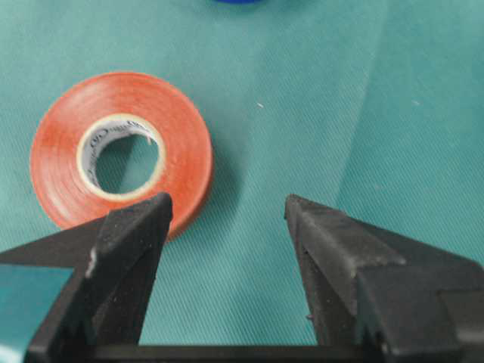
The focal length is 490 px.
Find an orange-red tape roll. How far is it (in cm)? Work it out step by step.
Pixel: (111, 106)
Edge pixels: (33, 144), (211, 160)
Size in the image = sqrt((211 - 33)**2 + (160 - 144)**2) = 179 px
True size ~ 7.0 cm
Distance from the camera = focal length * true size / size in the image = 490 * 7.0 / 179 = 19.2 cm
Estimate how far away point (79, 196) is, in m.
0.19
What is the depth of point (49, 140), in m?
0.19
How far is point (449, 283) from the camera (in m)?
0.08
